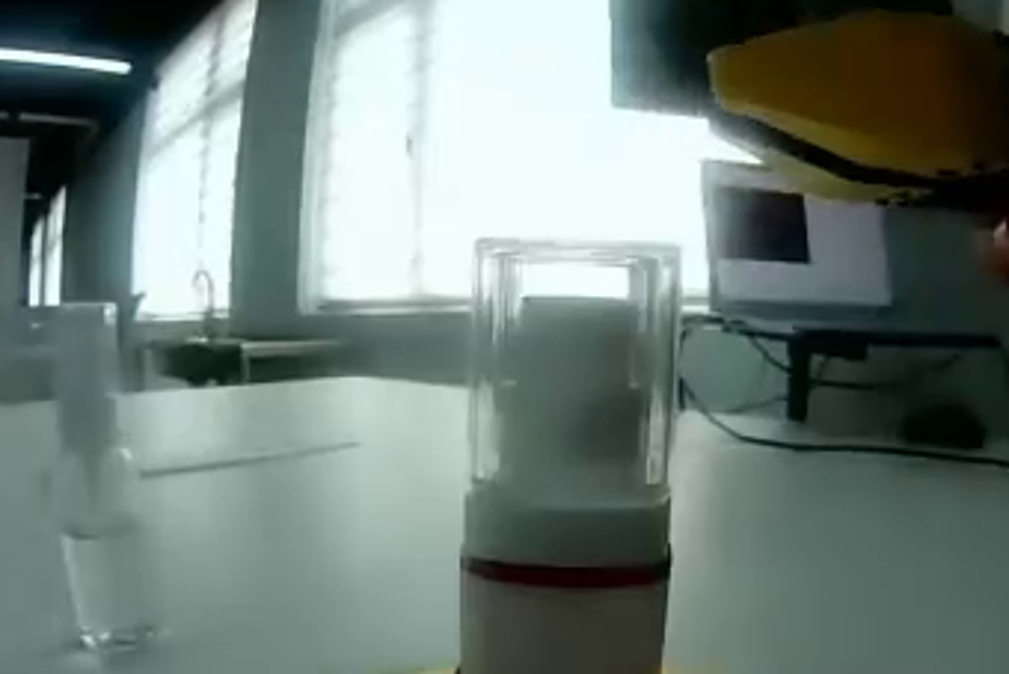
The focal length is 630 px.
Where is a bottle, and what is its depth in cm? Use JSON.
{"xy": [577, 322], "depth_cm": 8.4}
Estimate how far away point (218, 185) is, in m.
2.665
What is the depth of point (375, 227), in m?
1.961
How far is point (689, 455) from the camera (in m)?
0.568
